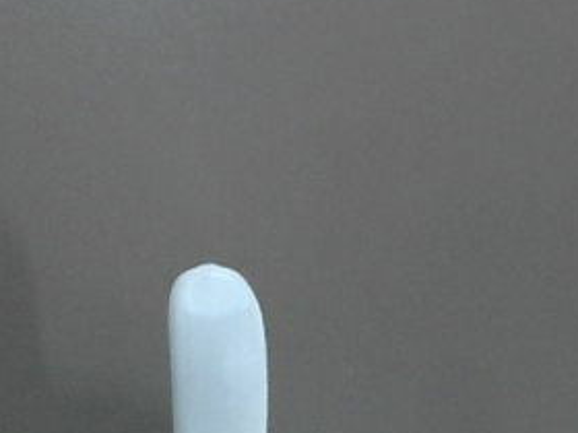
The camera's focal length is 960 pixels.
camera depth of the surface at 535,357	27 centimeters.
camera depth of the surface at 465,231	27 centimeters.
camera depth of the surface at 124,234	24 centimeters.
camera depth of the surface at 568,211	28 centimeters.
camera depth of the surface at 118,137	25 centimeters.
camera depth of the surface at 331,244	26 centimeters.
